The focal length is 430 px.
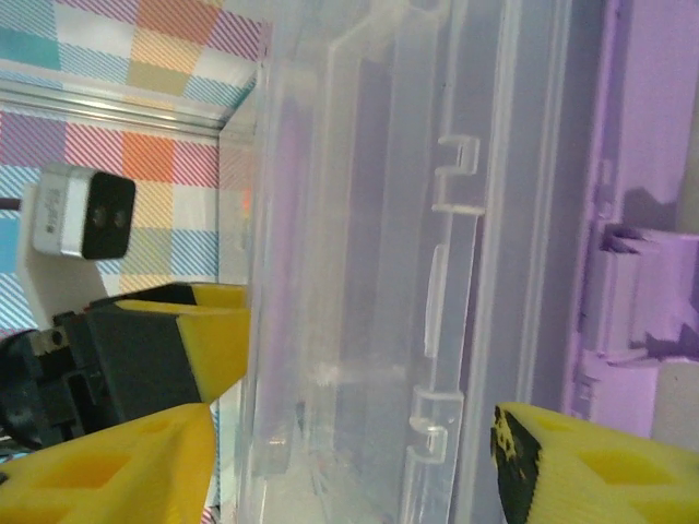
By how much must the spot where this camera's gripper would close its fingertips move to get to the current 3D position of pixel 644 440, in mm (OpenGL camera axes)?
(48, 6, 22)

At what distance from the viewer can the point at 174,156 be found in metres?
0.82

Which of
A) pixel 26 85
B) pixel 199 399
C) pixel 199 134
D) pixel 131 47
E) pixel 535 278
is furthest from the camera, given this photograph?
pixel 199 134

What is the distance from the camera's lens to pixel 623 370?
0.573 feet

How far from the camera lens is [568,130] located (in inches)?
6.94

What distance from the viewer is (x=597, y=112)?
178mm

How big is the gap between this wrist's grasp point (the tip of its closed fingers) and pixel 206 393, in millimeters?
80

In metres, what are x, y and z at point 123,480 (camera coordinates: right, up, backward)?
(-0.032, -0.031, -0.061)

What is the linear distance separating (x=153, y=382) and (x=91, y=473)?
0.09 meters

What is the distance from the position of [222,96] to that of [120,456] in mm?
754

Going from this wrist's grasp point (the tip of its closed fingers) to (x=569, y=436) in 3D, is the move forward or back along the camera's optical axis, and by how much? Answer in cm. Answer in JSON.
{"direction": "back", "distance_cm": 2.0}

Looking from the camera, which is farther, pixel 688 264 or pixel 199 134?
pixel 199 134

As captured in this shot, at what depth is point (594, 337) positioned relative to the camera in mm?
174

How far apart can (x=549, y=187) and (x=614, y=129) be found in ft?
0.12

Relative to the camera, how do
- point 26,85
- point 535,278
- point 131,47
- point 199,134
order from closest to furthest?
point 535,278
point 131,47
point 26,85
point 199,134

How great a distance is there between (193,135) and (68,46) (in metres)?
0.27

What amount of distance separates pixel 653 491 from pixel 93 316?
162mm

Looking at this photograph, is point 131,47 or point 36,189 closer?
point 36,189

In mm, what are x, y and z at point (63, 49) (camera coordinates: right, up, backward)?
(-396, 302, -600)

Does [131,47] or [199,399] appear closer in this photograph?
[199,399]

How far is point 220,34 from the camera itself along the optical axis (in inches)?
22.15

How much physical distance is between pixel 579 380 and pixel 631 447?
0.12 meters

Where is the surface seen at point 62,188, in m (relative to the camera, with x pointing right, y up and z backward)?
(-0.124, 0.033, -0.187)

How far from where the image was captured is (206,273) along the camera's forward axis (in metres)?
0.83

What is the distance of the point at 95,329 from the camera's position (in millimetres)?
152

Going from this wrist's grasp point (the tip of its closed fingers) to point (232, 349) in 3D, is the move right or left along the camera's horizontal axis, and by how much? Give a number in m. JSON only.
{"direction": "left", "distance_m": 0.044}

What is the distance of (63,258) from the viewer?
0.672 feet
